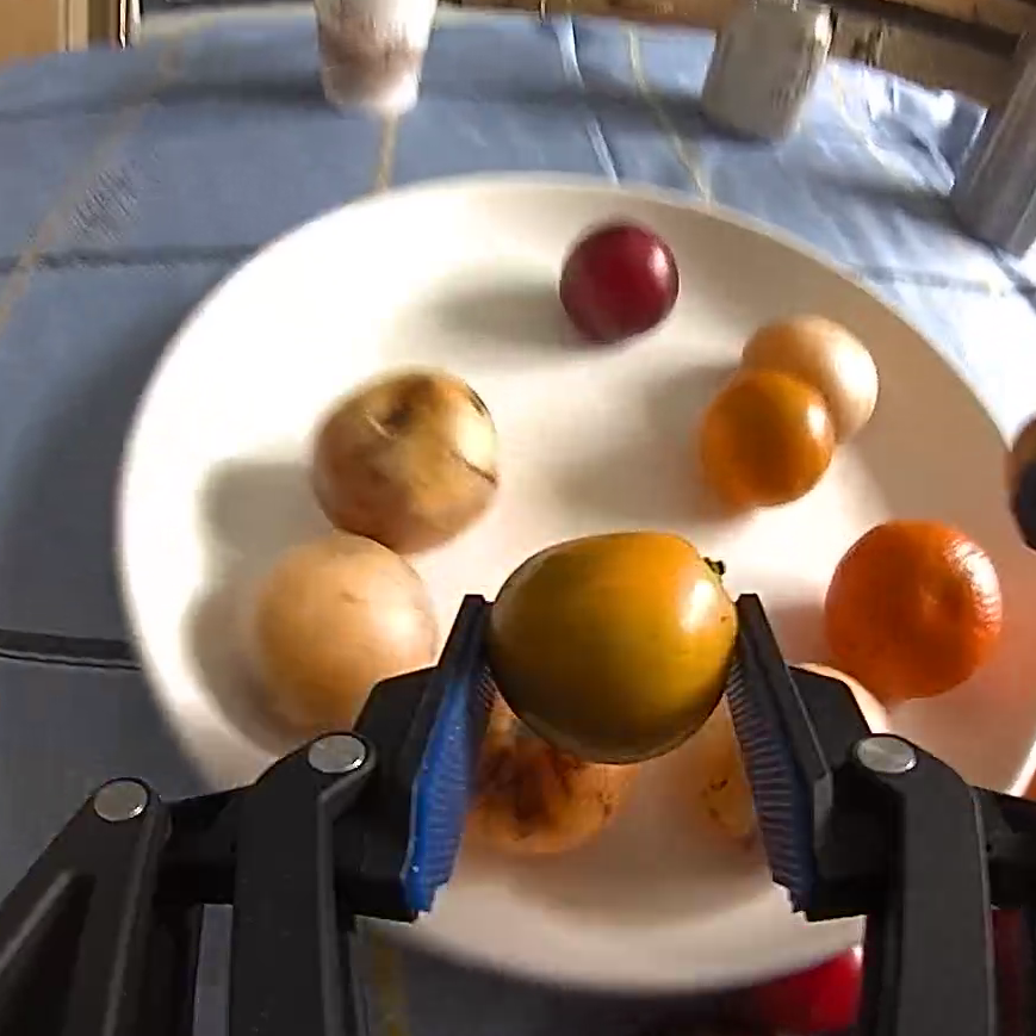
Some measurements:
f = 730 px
Q1. Suppose the image is mirrored top-to-bottom; is the dark red plum then positioned higher in it than the yellow-green fruit at pixel x=612, y=640?
A1. no

Q2. If a ripple spread out evenly in all directions from the camera, which object would it pass first, the dark red plum or the yellow-green fruit at pixel x=612, y=640?
A2. the yellow-green fruit

Q3. Would the yellow-green fruit at pixel x=612, y=640 take up less of the picture if it were relocated to the dark red plum's position?
A3. yes

